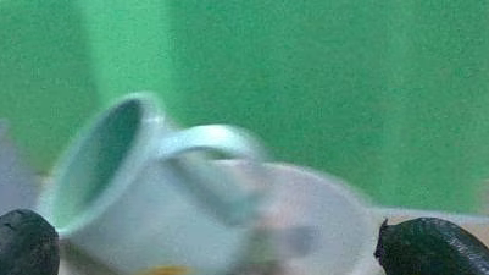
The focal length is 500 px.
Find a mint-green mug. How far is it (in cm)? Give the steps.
Position in the image: (139, 196)
Opposite edges: (117, 272), (197, 126)
Size in pixels = √((197 - 117)² + (272 - 126)²) = 166 px
Physical size ≈ 7.2 cm
Distance = focal length × physical size / size in pixels = 500 × 7.2 / 166 = 21.7 cm
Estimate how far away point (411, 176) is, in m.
0.341
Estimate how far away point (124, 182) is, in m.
0.205
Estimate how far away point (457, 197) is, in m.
0.331
